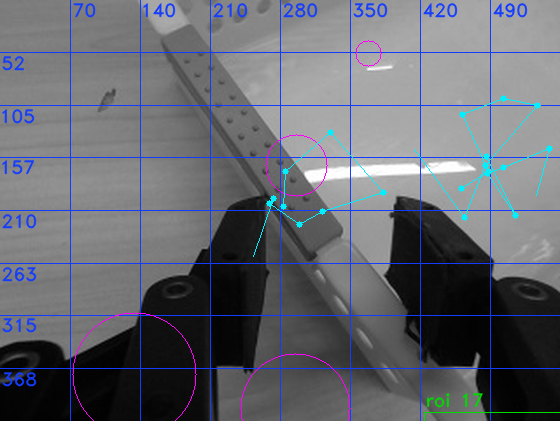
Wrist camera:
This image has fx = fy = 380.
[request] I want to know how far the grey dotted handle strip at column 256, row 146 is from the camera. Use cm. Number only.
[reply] 12.4
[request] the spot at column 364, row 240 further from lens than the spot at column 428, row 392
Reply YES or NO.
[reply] YES
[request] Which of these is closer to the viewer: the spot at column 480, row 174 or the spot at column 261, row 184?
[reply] spot at column 261, row 184
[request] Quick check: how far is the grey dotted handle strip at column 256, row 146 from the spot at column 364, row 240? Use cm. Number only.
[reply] 8.4
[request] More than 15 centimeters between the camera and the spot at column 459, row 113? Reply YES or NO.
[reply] YES
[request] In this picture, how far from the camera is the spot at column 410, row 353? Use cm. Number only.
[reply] 9.1
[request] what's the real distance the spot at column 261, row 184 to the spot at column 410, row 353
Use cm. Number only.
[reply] 6.3
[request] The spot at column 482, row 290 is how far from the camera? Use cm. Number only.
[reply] 7.4
